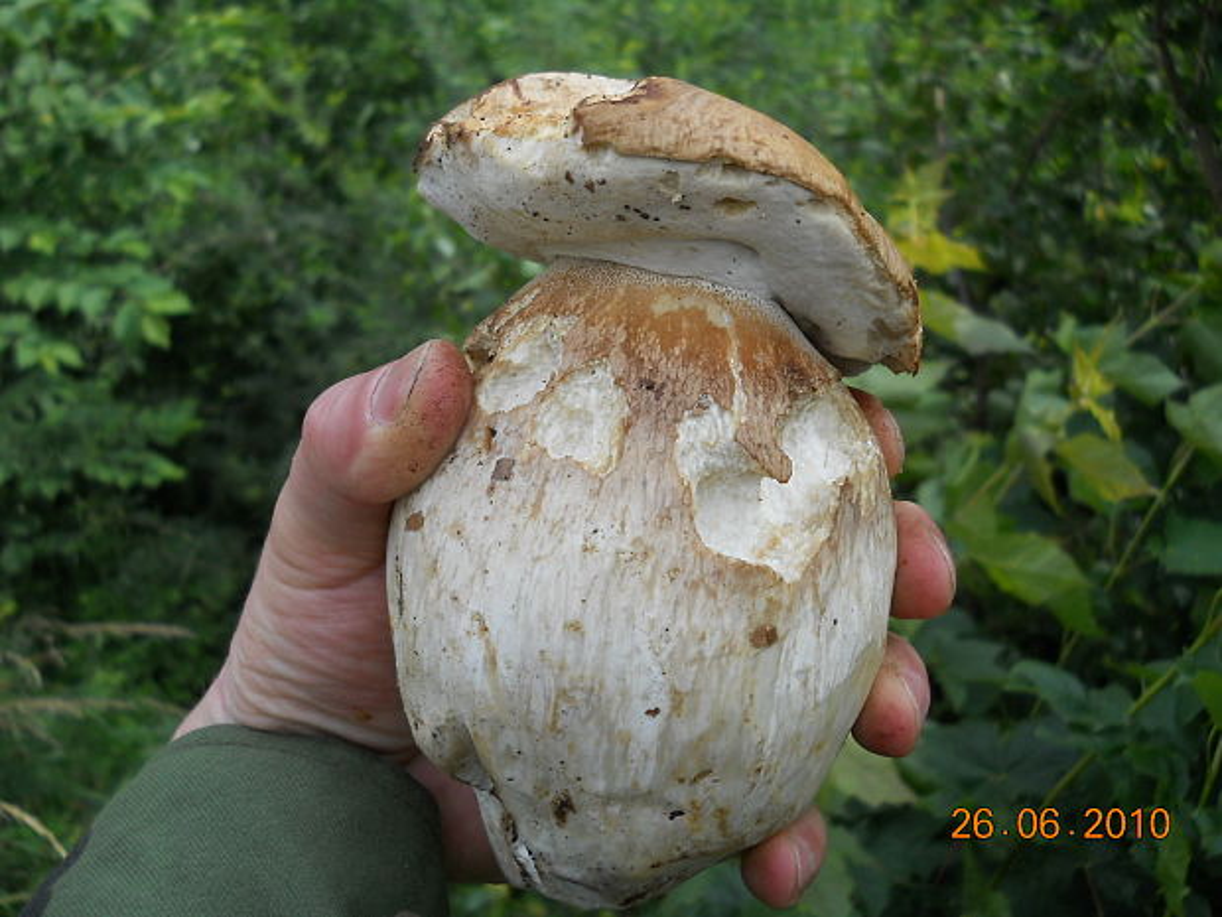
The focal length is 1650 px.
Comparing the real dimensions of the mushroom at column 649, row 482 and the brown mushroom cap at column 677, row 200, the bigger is the mushroom.
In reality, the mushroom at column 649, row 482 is 10.7 centimeters wide.
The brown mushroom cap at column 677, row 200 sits 36.2 centimeters from the camera.
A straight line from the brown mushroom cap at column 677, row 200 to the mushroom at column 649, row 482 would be 6.2 centimeters long.
